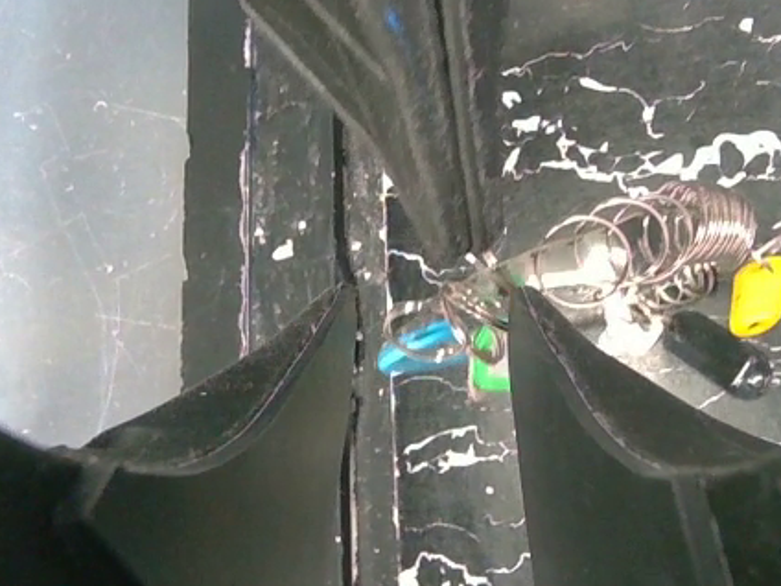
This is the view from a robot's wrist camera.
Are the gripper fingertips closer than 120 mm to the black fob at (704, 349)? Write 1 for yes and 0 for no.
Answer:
0
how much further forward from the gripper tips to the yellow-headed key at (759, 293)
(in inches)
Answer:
3.2 in
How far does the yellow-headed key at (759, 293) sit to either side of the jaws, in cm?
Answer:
13.2 cm to the right
